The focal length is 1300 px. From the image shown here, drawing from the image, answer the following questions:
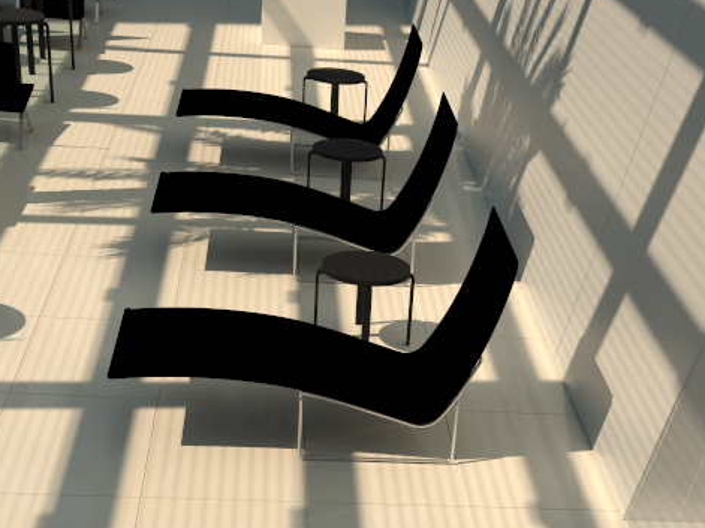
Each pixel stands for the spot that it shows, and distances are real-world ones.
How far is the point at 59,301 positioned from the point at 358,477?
9.55 ft

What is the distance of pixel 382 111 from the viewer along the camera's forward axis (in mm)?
12443

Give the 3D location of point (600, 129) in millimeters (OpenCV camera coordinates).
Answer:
(1620, -853, 8844)

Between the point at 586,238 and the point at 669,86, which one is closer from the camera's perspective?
the point at 669,86

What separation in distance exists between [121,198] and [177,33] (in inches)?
258

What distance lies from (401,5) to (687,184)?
13.7 m

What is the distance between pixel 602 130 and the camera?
28.9 ft

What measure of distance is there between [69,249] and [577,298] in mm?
3718

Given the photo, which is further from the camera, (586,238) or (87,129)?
(87,129)

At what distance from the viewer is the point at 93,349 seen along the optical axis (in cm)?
815

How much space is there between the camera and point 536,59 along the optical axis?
1115 cm

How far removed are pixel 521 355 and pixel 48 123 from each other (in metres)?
6.09

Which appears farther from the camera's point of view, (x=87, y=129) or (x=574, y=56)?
(x=87, y=129)

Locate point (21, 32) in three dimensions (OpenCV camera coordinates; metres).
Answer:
(-3.78, -2.55, 16.46)

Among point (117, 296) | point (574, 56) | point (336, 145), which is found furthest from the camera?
point (336, 145)

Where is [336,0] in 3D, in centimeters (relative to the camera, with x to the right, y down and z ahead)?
(-16, -303, 1684)

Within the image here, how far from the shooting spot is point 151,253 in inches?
386

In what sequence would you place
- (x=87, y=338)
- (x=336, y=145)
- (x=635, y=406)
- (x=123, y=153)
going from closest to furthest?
(x=635, y=406)
(x=87, y=338)
(x=336, y=145)
(x=123, y=153)

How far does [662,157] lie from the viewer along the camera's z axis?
7.53 meters

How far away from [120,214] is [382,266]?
117 inches

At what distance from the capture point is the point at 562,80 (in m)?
10.2

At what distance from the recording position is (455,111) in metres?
14.1

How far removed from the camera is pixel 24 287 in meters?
9.02
